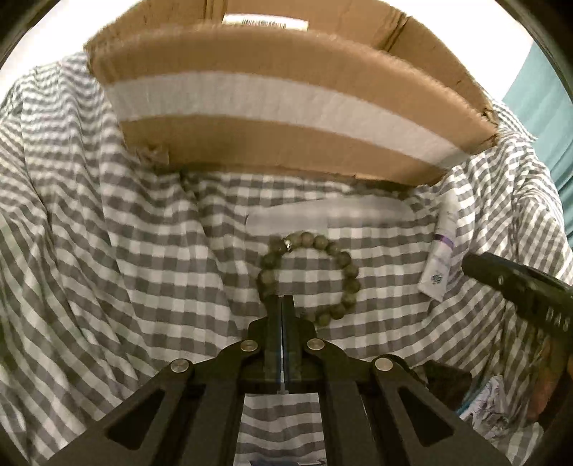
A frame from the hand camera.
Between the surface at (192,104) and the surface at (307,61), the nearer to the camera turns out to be the surface at (307,61).
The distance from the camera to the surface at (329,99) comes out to 10.4 centimeters.
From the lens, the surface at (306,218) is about 17.5 centimeters away.
